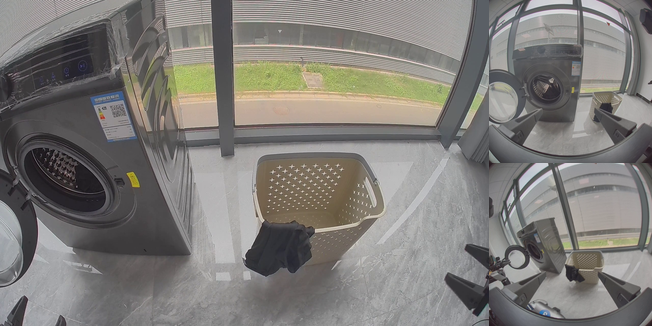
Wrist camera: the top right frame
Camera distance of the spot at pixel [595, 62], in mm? 1039 mm.
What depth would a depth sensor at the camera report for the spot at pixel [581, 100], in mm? 1102 mm.
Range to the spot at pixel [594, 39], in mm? 883 mm.
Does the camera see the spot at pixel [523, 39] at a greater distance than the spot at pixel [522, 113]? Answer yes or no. Yes.
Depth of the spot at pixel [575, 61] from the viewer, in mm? 395 mm.
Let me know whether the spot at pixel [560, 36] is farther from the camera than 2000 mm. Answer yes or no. No.
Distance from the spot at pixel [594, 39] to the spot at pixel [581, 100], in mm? 1259 mm.
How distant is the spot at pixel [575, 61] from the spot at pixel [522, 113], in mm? 1017 mm.
